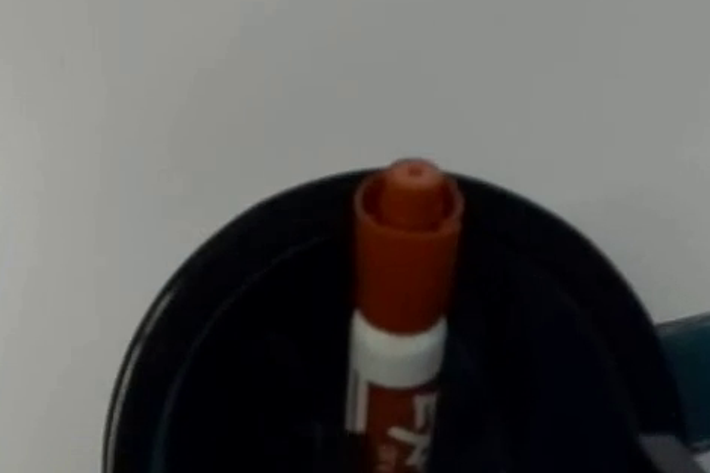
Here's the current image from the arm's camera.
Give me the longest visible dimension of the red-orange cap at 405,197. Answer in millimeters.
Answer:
I'd put the red-orange cap at 405,197 at 31 millimeters.
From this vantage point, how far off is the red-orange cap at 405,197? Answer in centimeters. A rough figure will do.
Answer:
I'd say 18 centimeters.
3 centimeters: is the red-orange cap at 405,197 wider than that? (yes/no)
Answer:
no
